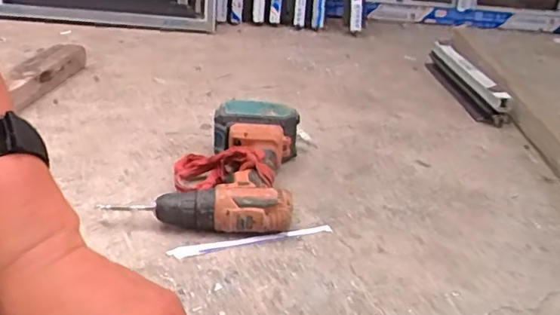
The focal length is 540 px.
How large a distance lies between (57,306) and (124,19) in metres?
1.532

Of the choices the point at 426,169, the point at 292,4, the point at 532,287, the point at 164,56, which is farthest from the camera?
the point at 292,4

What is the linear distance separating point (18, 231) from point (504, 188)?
597 mm

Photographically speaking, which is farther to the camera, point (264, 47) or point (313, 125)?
point (264, 47)

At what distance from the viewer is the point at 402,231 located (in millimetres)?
631

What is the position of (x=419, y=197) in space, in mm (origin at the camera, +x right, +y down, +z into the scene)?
(186, 53, 719)

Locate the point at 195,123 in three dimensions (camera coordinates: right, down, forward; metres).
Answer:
(-0.146, -0.059, 0.923)

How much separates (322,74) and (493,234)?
737 mm

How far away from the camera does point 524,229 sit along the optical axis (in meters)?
0.604

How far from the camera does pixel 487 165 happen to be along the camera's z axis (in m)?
0.777

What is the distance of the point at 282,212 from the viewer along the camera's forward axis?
592 mm

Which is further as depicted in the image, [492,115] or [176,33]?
[176,33]

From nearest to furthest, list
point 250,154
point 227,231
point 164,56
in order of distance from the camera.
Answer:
point 227,231 < point 250,154 < point 164,56

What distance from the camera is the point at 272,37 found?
1.654 meters

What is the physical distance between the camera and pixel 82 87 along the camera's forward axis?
3.457 ft

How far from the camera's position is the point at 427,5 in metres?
2.473

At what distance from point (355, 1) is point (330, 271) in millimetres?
1439

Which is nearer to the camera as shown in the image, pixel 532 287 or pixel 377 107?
pixel 532 287

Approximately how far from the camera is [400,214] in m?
0.668

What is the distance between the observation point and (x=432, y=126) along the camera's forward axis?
952 mm

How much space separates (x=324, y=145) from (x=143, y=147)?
28.4 centimetres

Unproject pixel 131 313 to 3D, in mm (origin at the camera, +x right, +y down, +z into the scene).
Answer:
(-68, 72, 247)

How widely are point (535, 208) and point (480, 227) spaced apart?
0.078 meters
